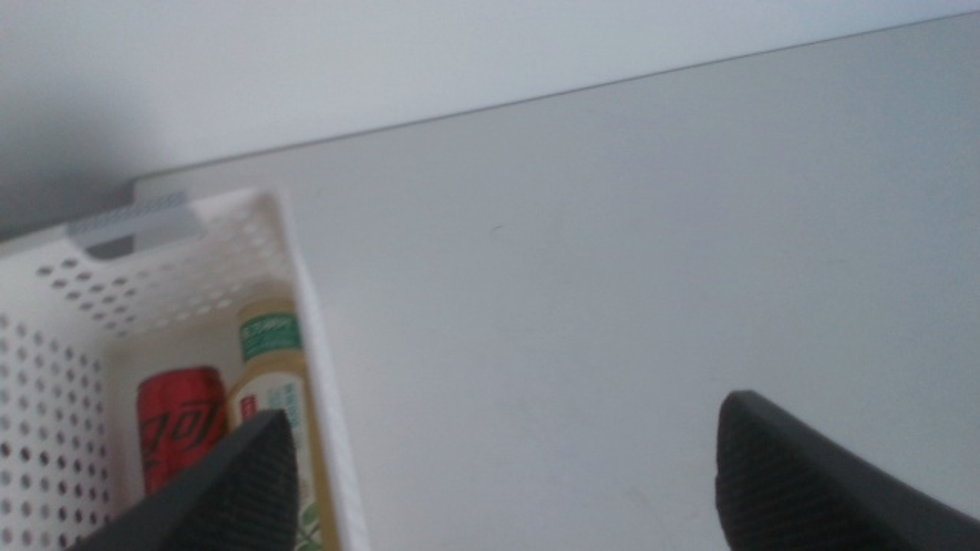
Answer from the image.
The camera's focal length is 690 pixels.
Is the target, the bottle seen at column 273, row 384, left or right of where the fingers are? Left.
After a 56 centimetres push forward along its pointing axis, is the end effector still shy of the can seen at column 181, row 414? True or false? False.
Still short of the bottle seen at column 273, row 384 after the jaws advance 48 centimetres straight ahead? True or false? False.
The can seen at column 181, row 414: left or right of the hand? Left.
